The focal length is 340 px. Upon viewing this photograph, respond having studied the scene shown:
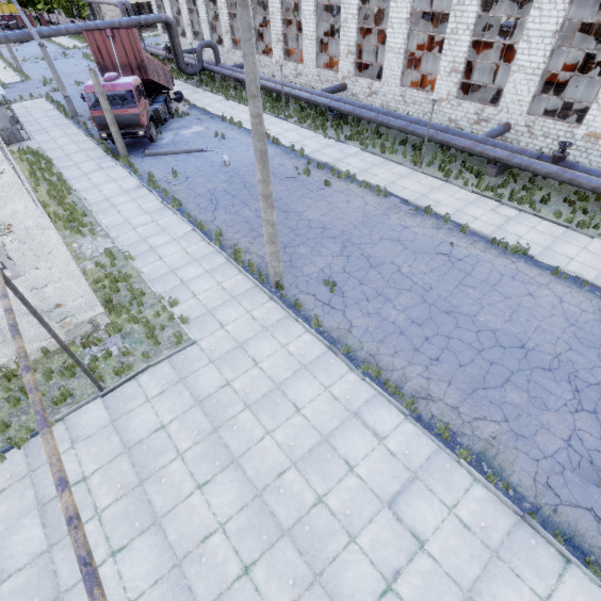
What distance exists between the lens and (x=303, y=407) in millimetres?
9149

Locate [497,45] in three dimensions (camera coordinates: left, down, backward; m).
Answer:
(-17.43, -22.53, -30.88)

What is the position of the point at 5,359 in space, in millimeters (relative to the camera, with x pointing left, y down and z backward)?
(8785, 1785, -10200)

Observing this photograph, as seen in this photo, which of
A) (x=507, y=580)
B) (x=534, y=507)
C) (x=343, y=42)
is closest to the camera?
(x=507, y=580)

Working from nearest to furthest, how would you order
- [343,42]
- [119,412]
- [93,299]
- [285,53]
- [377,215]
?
[119,412] < [93,299] < [377,215] < [343,42] < [285,53]

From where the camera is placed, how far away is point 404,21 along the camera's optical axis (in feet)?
73.6

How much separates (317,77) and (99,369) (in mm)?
30120

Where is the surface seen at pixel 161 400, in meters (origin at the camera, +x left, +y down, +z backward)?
(3.90, 2.81, -9.50)

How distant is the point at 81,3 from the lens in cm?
5388

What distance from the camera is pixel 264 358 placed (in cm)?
1037

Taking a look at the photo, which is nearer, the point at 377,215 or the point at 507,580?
the point at 507,580

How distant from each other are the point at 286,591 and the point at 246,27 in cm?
1158

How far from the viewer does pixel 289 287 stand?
499 inches

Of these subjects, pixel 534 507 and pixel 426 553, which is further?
pixel 534 507

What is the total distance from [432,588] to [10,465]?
32.9 feet

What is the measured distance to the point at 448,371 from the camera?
31.9 ft

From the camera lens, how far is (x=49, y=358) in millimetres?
10736

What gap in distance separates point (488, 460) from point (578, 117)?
1018 inches

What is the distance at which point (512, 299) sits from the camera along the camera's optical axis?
461 inches

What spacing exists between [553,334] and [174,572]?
39.4 feet

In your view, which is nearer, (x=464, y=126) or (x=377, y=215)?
(x=377, y=215)

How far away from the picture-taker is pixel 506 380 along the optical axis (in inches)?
372

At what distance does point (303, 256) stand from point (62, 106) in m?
29.7
